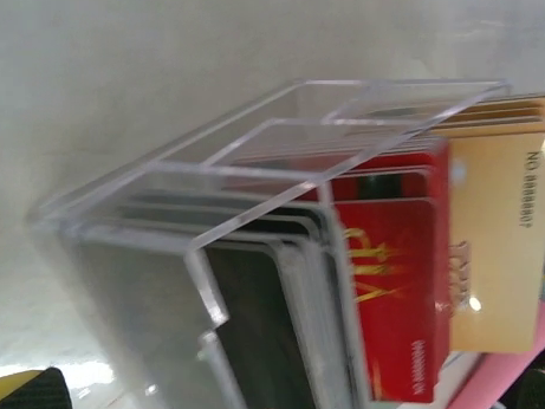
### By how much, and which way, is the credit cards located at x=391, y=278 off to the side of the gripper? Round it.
It's 3 centimetres right.

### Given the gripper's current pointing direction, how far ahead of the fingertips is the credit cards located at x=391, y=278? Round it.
Approximately 4 centimetres.

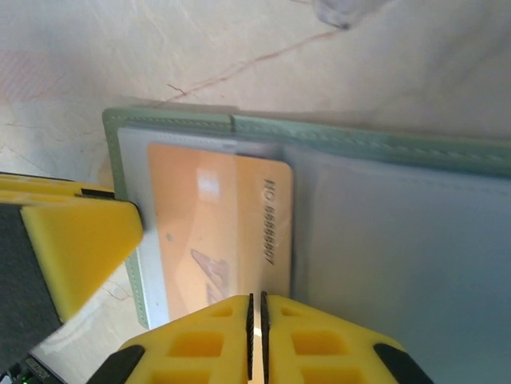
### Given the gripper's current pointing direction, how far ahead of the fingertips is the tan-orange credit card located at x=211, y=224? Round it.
Approximately 2 centimetres.

